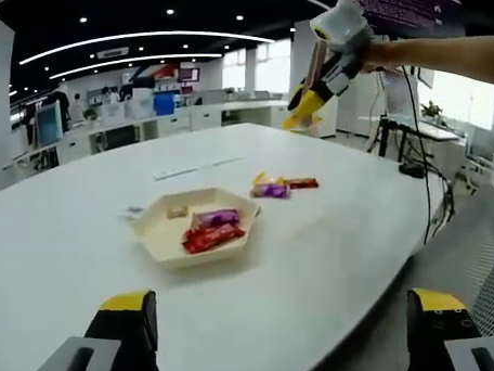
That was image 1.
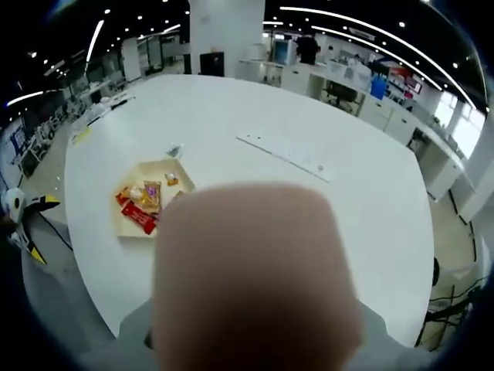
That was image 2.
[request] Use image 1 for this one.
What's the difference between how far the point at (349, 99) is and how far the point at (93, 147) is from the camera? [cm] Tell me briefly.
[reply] Something like 243.5 centimeters.
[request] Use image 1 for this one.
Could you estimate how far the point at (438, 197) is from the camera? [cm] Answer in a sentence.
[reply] The camera is 44.5 centimeters from the point at (438, 197).
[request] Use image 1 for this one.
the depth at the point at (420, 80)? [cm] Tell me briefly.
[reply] 110.6 centimeters, roughly.
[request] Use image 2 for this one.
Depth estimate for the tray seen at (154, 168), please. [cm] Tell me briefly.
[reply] Somewhere near 34.8 centimeters.
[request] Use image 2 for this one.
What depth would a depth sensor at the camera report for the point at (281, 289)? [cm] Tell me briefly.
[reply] Approximately 6.4 centimeters.
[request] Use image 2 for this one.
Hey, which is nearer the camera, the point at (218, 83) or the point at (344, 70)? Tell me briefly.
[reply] The point at (218, 83).
